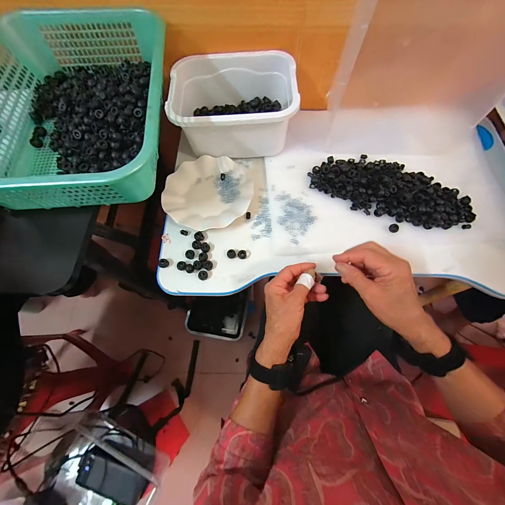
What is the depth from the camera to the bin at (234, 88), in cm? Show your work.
Edge pixels: (165, 103), (300, 103)
Physical size parallel to the image plane ≈ 28.5 cm
Size in the image = 300 - 165 = 135 px
Focal length ≈ 230 px
Depth = focal length * physical size / size in the image = 230 * 28.5 / 135 = 48.6 cm
